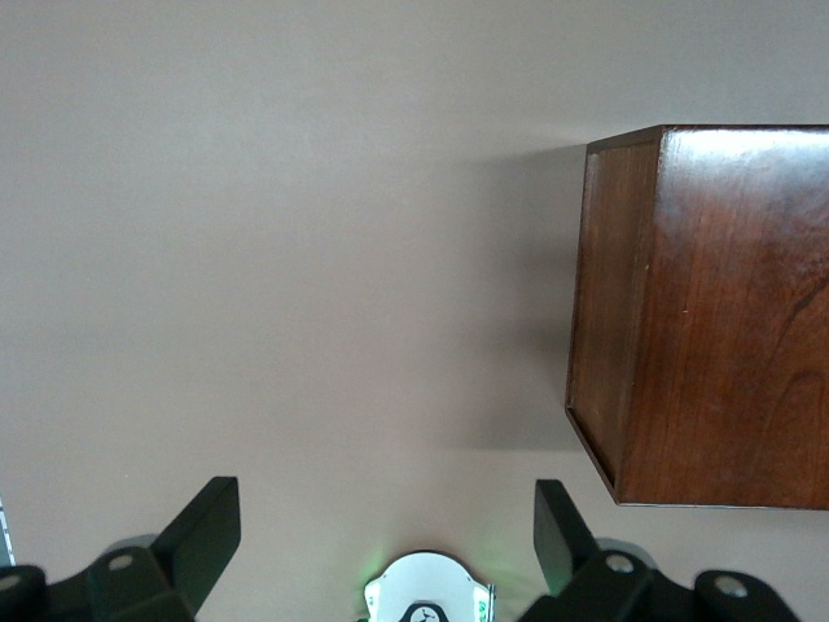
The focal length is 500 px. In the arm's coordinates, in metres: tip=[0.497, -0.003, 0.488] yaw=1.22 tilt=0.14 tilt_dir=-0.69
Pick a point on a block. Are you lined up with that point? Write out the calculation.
Block: pixel (697, 376)
Where the gripper would land: (428, 280)
Gap right in the image ≈ 0.244 m
Gap up in the image ≈ -0.056 m
Image right, in the arm's axes = (cos(yaw), sin(yaw)) = (cos(1.22), sin(1.22)) = (0.344, 0.939)
Image up, in the arm's axes = (-sin(yaw), cos(yaw)) = (-0.939, 0.344)
Move = gap right × image right + gap up × image up = 0.244 × (0.344, 0.939) + (-0.056) × (-0.939, 0.344) = (0.137, 0.210) m
Target = tip + move = (0.497, -0.003) + (0.137, 0.210) = (0.634, 0.207) m
Distance to move = √(0.137² + 0.210²) = 0.251 m
Lined up (within 0.02 m)? 0.251 ≥ 0.02, so no
